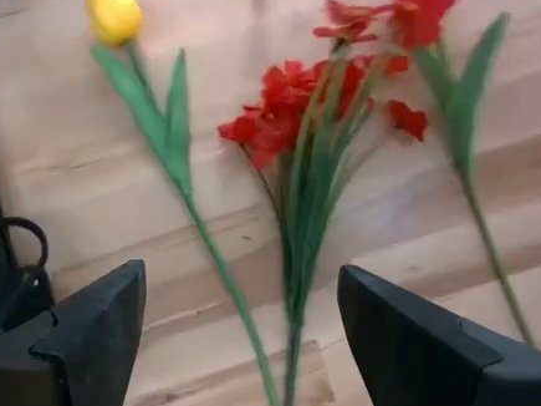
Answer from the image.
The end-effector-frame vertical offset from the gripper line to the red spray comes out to 41 millimeters up.
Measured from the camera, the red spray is 260 millimeters away.
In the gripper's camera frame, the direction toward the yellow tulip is up.
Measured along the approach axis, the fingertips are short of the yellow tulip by 184 millimeters.
